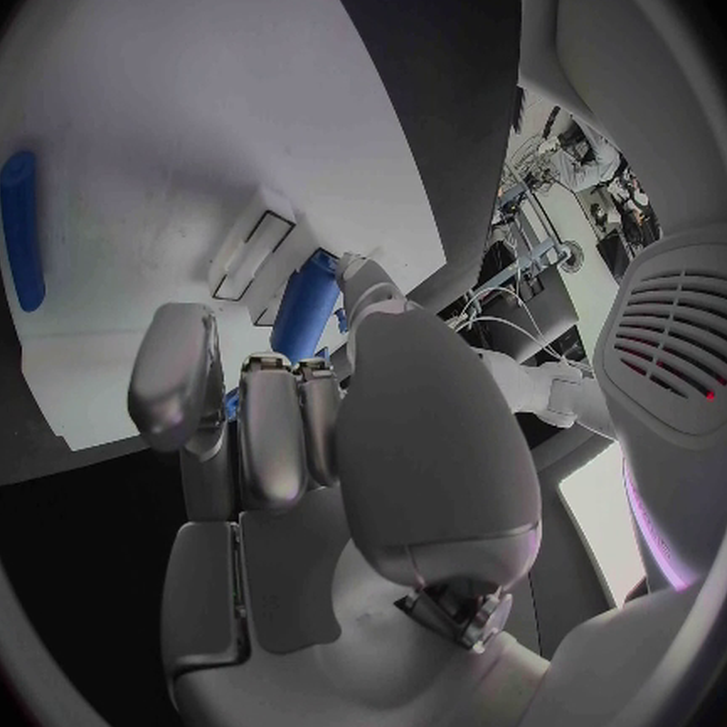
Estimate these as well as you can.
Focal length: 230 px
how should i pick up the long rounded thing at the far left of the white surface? close the fingers gently around the middle of it so it doesn't roll or tip as you lift.
I want to know how far the point at (547, 456) is from the blue cylinder at (307, 305). Measure in mm. ~3067 mm
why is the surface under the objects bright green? it isn't green, it's a white or pale grey surface.
Taking depth into account, what's the distance between the point at (323, 265) and the point at (233, 222) (mm)? About 53 mm, straight-line.
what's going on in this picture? a grey robot hand is seen up close from a wrist camera, over a white surface with some blue objects and a pale box-like shape, with a cluttered room in the background.
